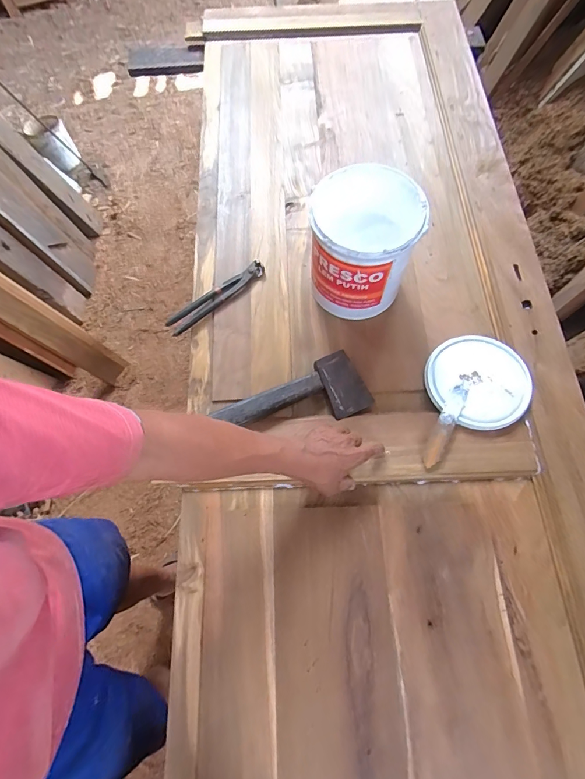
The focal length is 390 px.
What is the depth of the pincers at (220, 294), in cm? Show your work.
Endpoints: (169, 328), (261, 263)
Actual span ≈ 21.9 cm
Span in pixels = √((261 − 169)² + (328 − 263)²) = 113 px
Distance = focal length × actual span / span in pixels = 390 × 21.9 / 113 = 75.6 cm
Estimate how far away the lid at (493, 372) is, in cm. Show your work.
Endpoints: (423, 382), (533, 382)
Actual span ≈ 19.0 cm
Span in pixels = 533 − 423 = 110 px
Distance = focal length × actual span / span in pixels = 390 × 19.0 / 110 = 67.4 cm
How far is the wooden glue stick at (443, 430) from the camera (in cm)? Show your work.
Endpoints: (465, 380), (426, 469)
Actual span ≈ 16.3 cm
Span in pixels = √((465 − 426)² + (469 − 380)²) = 97 px
Distance = focal length × actual span / span in pixels = 390 × 16.3 / 97 = 65.5 cm
